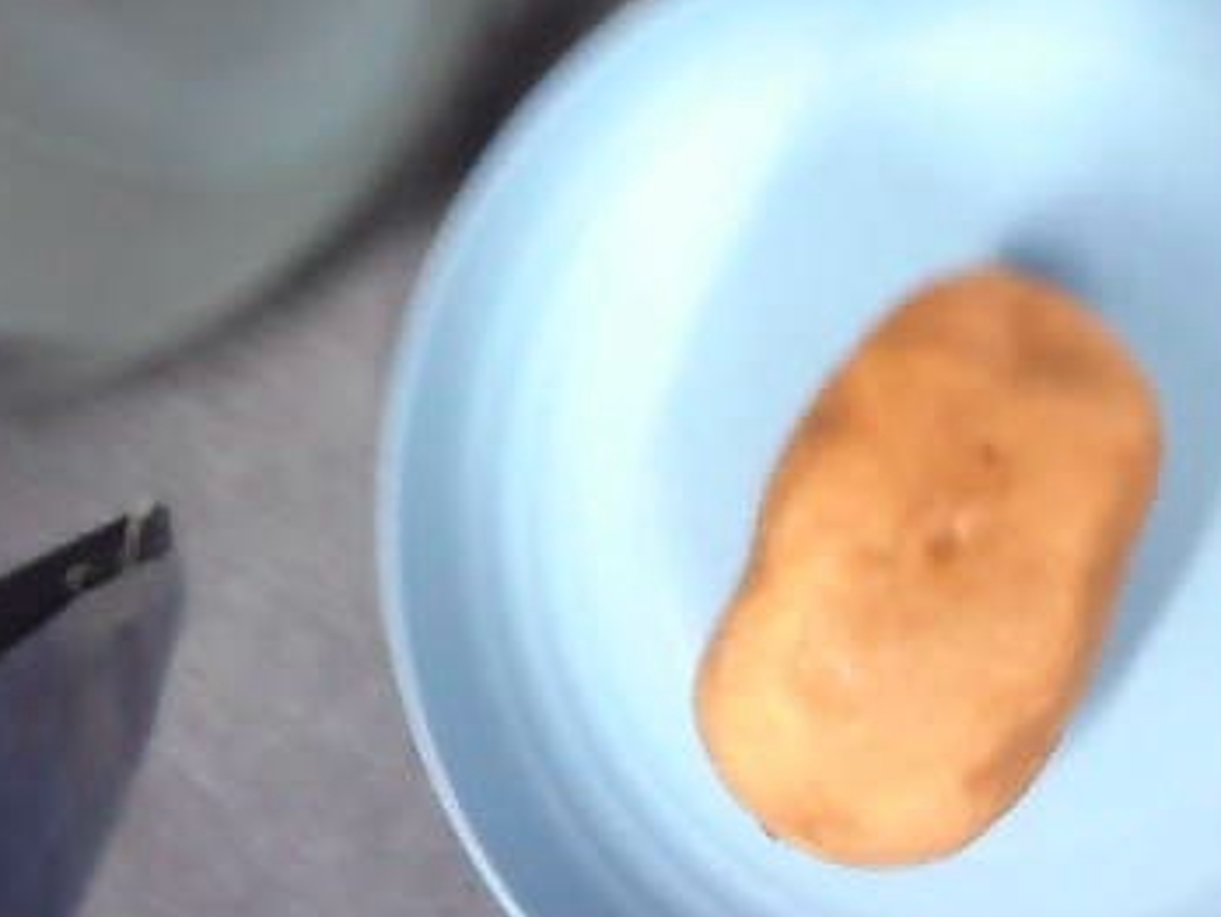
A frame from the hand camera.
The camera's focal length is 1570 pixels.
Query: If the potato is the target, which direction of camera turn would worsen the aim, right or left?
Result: Left.
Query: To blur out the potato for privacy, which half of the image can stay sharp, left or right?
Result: Left.
